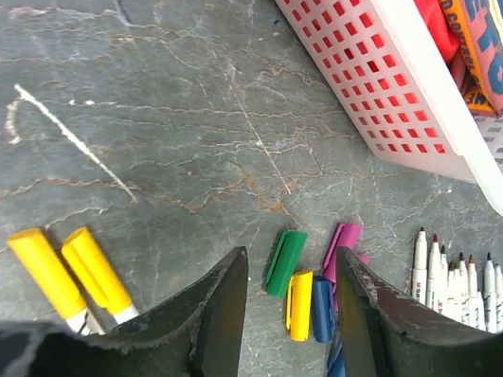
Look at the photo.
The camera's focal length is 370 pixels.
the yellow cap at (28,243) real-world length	4.2 centimeters
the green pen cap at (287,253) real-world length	3.9 centimeters
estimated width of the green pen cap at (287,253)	1.4 centimeters
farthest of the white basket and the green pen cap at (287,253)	the green pen cap
